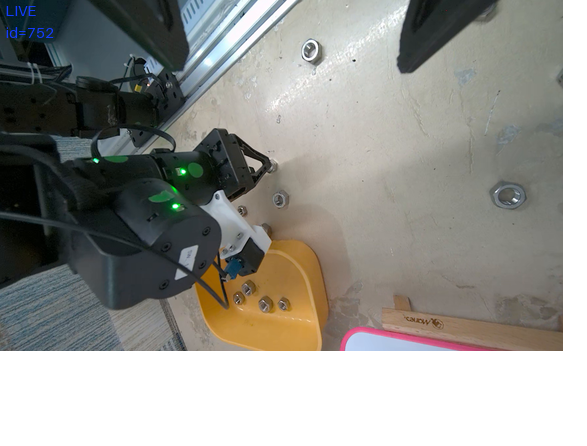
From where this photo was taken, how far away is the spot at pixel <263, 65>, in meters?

0.337 meters

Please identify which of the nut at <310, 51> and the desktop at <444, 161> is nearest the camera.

the desktop

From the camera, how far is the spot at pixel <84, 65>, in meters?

0.578 meters

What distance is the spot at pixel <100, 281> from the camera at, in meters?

0.117 meters

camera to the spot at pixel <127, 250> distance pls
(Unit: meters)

0.114 meters

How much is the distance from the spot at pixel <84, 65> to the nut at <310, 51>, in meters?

0.604 meters

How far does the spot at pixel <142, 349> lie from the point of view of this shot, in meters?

0.558 meters

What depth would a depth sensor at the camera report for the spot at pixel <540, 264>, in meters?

0.209 meters

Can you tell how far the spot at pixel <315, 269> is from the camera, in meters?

0.306 meters

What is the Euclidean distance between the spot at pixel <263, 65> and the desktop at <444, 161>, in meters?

0.265 meters

